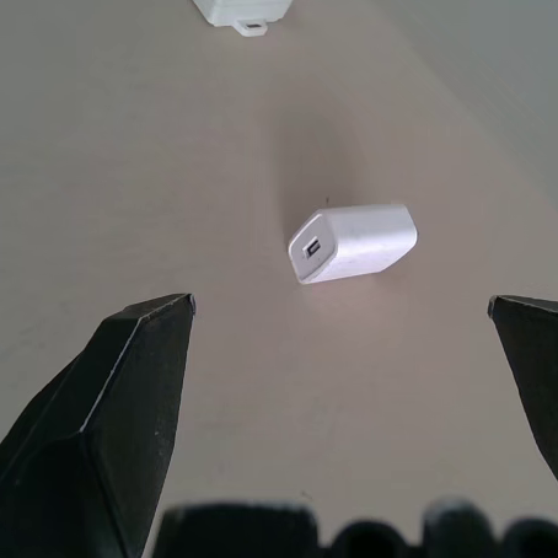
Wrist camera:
**Question:** The small white plastic charger block near (359, 239) — depth? Reply in plain English.
**Answer:** 208 mm or so.

**Question:** Check the length of the small white plastic charger block near (359, 239). Reply in plain English.
**Answer:** I'd put the small white plastic charger block near (359, 239) at 59 mm.

